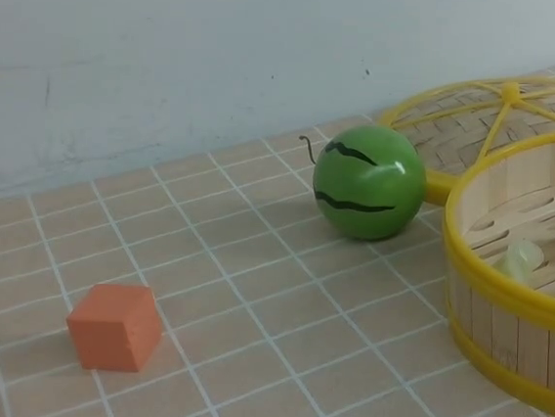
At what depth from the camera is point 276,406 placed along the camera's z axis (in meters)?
0.46

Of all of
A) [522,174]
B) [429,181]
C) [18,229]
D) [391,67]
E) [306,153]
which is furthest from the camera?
[391,67]

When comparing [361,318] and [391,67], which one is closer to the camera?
[361,318]

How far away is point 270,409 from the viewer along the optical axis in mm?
462

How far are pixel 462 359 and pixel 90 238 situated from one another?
0.30m

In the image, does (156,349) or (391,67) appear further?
(391,67)

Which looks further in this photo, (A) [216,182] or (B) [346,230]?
(A) [216,182]

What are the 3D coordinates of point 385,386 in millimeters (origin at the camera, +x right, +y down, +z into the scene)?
(57, 95, 464)

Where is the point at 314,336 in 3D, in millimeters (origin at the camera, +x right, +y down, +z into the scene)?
(21, 74, 511)

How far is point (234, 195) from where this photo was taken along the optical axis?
0.68 metres

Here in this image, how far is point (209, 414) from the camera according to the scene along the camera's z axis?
18.32 inches

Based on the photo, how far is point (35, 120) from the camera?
0.72m

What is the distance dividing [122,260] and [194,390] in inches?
6.28

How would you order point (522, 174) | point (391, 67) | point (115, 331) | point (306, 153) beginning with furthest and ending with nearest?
point (391, 67) → point (306, 153) → point (522, 174) → point (115, 331)

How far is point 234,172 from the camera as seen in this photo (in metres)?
0.72

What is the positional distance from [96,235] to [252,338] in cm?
18.5

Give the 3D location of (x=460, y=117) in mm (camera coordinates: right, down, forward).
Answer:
(141, -70, 673)

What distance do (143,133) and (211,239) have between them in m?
0.16

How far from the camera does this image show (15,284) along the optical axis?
0.61 meters

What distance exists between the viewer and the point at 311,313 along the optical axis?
0.53 meters

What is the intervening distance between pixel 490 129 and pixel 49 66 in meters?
0.34

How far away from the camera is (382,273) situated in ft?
1.84

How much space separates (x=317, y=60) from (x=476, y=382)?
15.23 inches
